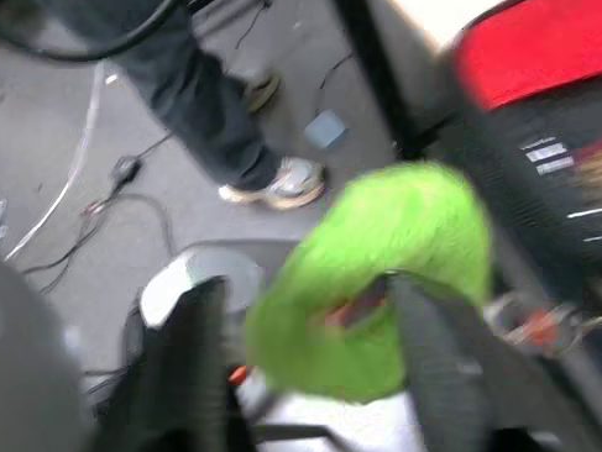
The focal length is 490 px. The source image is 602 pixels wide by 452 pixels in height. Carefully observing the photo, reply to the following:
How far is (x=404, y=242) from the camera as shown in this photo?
10.4cm

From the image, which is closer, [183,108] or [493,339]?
[493,339]

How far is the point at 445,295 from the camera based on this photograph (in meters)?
0.092

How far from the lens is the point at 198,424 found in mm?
63

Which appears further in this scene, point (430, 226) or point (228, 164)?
point (228, 164)

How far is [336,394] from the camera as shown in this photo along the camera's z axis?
113mm

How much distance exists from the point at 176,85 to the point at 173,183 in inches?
19.81

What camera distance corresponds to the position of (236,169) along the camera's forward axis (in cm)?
103.7

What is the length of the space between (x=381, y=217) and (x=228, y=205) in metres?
1.122

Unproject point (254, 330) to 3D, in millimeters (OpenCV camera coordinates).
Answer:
(-10, 23, 106)

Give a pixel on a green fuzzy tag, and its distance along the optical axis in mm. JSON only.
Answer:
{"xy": [371, 278], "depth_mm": 104}

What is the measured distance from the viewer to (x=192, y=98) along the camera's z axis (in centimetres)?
85.9

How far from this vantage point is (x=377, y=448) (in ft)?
2.923

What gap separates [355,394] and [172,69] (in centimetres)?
78.3

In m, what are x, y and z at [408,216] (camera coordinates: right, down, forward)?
(0.022, -0.002, 0.105)

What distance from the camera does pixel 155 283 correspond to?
1.181ft

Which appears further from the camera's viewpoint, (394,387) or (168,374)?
(394,387)
